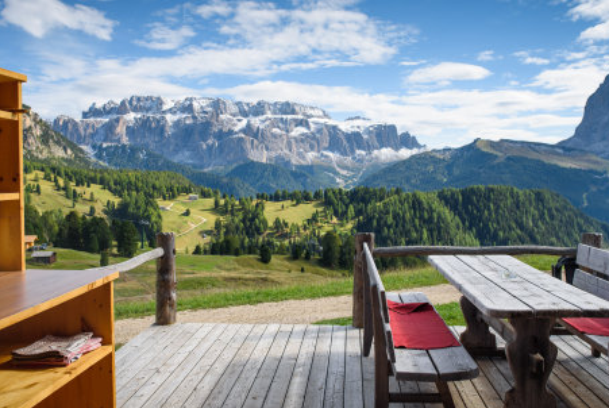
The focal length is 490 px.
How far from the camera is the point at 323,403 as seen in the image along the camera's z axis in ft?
13.9

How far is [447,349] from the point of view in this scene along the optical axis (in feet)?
11.9

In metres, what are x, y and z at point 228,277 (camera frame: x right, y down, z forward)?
(-4.41, 4.29, 28.74)

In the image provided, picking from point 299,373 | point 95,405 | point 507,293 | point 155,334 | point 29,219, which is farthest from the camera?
point 29,219

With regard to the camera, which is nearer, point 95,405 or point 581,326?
point 95,405

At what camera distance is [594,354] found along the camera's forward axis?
5.25 meters

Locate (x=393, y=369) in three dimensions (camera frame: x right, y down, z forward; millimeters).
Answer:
(594, 1100, 3292)

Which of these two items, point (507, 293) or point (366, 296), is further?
point (366, 296)

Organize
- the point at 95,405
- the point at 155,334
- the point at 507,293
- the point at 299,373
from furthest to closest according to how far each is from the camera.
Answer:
the point at 155,334 > the point at 299,373 > the point at 507,293 > the point at 95,405

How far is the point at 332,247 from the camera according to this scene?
194 feet

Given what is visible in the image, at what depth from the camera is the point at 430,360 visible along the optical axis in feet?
11.2

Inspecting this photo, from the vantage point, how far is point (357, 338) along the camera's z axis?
612cm

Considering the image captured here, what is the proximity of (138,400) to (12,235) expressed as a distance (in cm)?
185

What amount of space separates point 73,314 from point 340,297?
11.0m

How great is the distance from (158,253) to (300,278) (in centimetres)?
2716

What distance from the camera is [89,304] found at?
3187 millimetres

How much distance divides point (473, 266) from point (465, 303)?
431 mm

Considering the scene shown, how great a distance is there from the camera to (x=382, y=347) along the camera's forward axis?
3.65 metres

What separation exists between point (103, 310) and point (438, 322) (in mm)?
2712

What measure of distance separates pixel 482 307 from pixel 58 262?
54.6 meters

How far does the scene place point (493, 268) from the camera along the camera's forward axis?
16.5ft

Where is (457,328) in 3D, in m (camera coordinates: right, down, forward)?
(1.94, 1.58, 6.27)

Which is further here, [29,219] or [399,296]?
[29,219]
